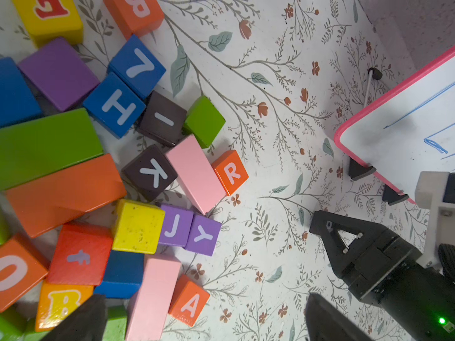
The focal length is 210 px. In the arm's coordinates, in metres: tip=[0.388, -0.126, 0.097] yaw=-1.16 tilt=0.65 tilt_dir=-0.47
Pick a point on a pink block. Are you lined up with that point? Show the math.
Pink block: pixel (195, 175)
Going straight down, the gripper lands at: (159, 248)
Gap right in the picture ≈ 0.031 m
Gap up in the picture ≈ 0.053 m
Picture right, in the arm's axes = (cos(yaw), sin(yaw)) = (cos(-1.16), sin(-1.16)) = (0.399, -0.917)
Picture up, in the arm's axes = (-sin(yaw), cos(yaw)) = (0.917, 0.399)
Move = gap right × picture right + gap up × picture up = 0.031 × (0.399, -0.917) + 0.053 × (0.917, 0.399) = (0.061, -0.007) m
Target = tip + move = (0.388, -0.126) + (0.061, -0.007) = (0.449, -0.133) m
Length of the move = √(0.061² + (-0.007)²) = 0.061 m
Lined up (within 0.02 m)? 0.061 ≥ 0.02, so no
